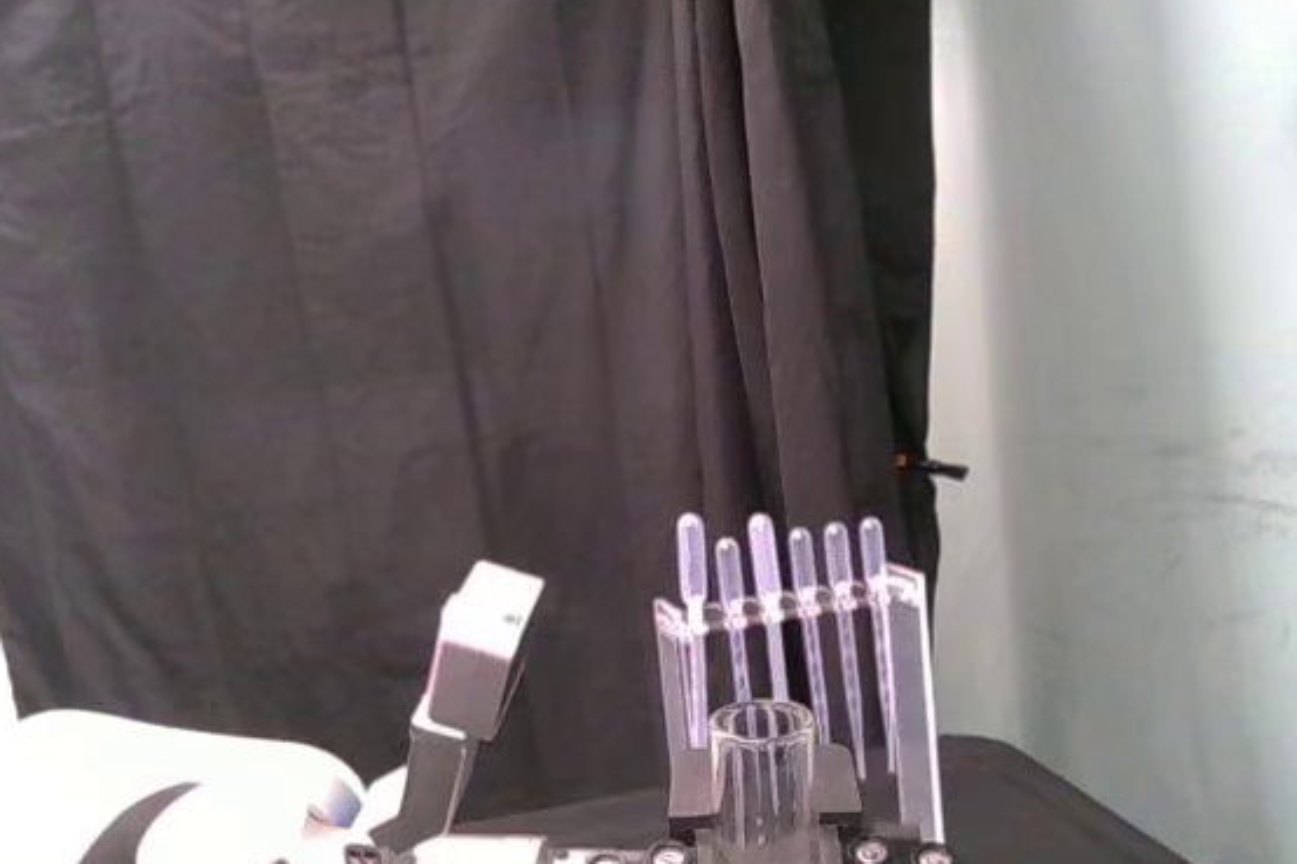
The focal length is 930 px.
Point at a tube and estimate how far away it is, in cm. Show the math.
Location: (752, 823)
Edges: (715, 834), (816, 830)
Apparent size = √((816 − 715)² + (834 − 830)²) = 101 px
Physical size ≈ 1.6 cm
Depth = focal length × physical size / apparent size = 930 × 1.6 / 101 = 14.7 cm
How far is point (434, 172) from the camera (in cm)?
118.4
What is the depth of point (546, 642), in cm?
122.3
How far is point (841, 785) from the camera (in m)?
0.159
